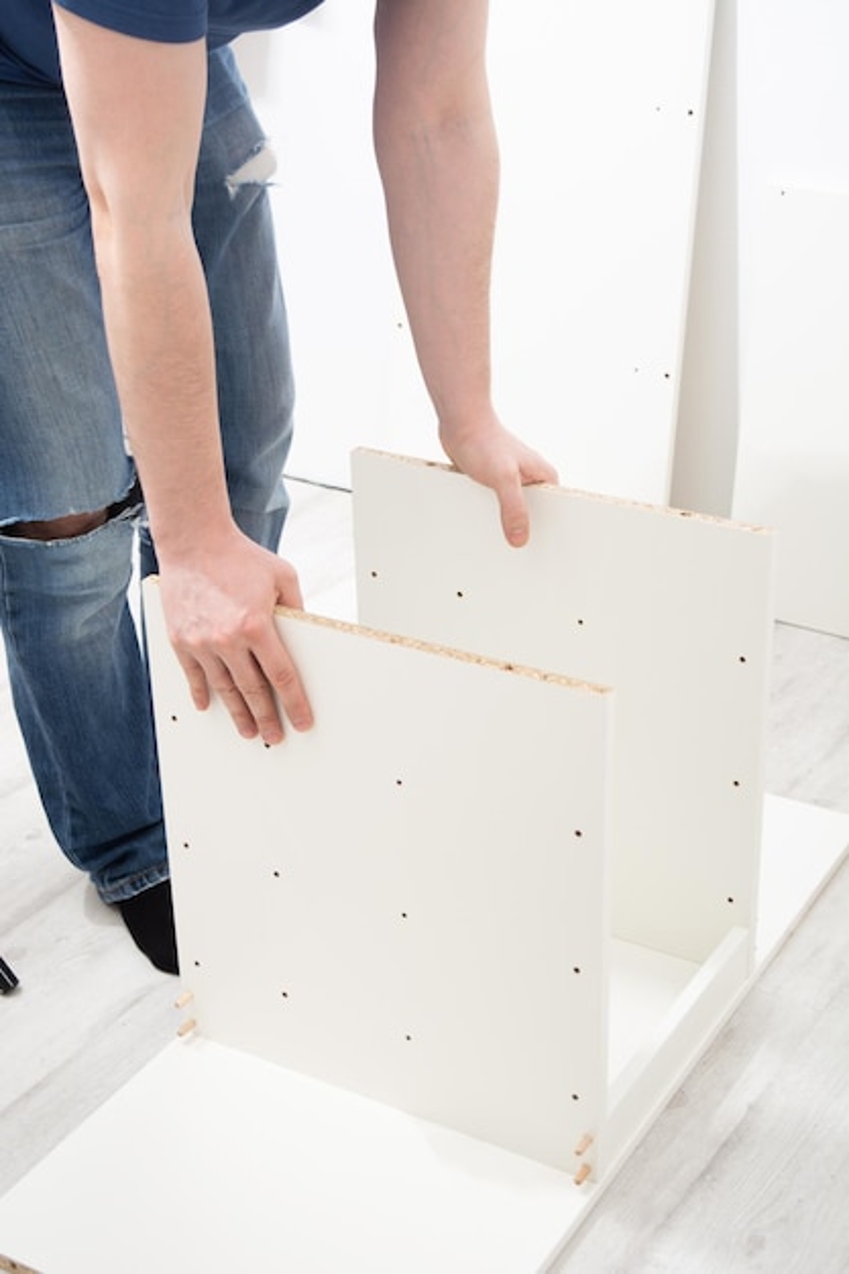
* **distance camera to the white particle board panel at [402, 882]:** 2.06 m
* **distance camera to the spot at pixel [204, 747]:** 2.10 m
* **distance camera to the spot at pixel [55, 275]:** 2.18 m
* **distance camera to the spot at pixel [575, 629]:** 2.25 m
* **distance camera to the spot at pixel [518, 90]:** 3.07 m
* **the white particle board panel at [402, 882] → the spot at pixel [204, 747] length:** 0.19 m
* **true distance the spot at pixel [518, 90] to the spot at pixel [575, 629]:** 1.03 m
